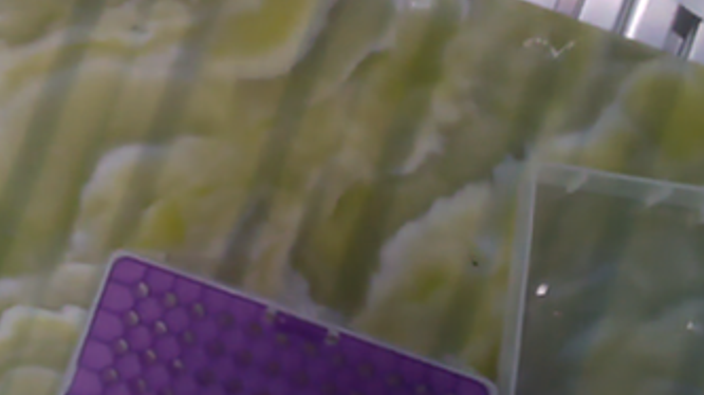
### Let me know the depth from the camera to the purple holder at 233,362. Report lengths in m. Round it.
Around 0.29 m

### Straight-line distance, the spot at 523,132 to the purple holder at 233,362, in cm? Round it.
Around 13 cm

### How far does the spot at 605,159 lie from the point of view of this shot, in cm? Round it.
Around 34 cm

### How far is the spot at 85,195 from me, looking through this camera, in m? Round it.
Around 0.33 m

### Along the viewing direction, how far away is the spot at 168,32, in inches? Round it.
Around 13 in

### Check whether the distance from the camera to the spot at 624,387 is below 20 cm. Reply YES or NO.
NO

